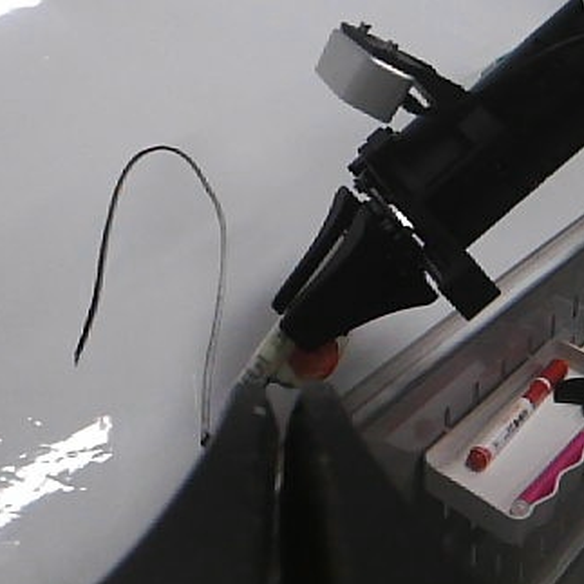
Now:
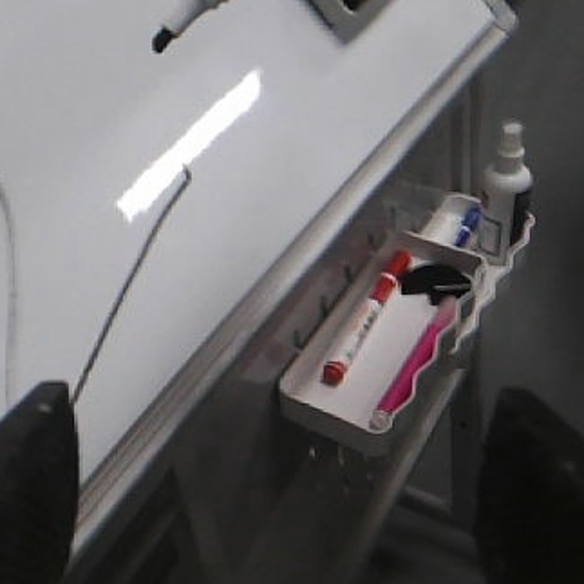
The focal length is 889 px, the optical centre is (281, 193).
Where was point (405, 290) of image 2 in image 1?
[559, 397]
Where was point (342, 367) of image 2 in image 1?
[488, 455]
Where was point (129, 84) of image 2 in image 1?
[333, 149]
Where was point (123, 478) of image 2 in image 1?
hidden
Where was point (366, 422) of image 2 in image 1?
[506, 507]
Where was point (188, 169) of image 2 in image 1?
hidden
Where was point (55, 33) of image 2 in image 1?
[280, 98]
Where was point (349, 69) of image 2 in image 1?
hidden
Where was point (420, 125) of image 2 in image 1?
out of view
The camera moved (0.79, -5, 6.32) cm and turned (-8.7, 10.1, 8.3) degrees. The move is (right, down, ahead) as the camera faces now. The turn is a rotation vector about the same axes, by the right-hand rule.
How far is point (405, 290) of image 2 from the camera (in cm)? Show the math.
Match in image 1: (559, 397)
Lens distortion: small
Corrected for the turn = (559, 397) rotated by (8.7, -10.1, -8.3) degrees = (406, 225)
Shift in y = 225 - 290 = -65 px
Pixels from centre = 225 - 193 = 32 px
Depth = (focal length * move down - pixels from centre * move ahead) / shift = (889 * (-5) - 32 * 6.32) / (-65) = (-4445 - 202.24) / (-65) = -4647.24 / (-65) = 71.5 cm
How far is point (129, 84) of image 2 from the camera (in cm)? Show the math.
Match in image 1: (333, 149)
Lens distortion: small
Corrected for the turn = (333, 149) rotated by (8.7, -10.1, -8.3) degrees = (158, 15)
Shift in y = 15 - 84 = -69 px
Pixels from centre = 15 - 193 = -178 px
Depth = (focal length * move down - pixels from centre * move ahead) / shift = (889 * (-5) - (-178) * 6.32) / (-69) = (-4445 - (-1124.96)) / (-69) = -3320.04 / (-69) = 48.1 cm
